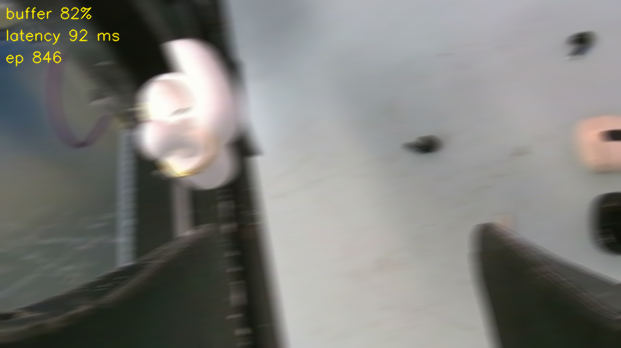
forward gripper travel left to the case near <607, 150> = 0.175 m
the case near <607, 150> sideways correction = right by 0.222 m
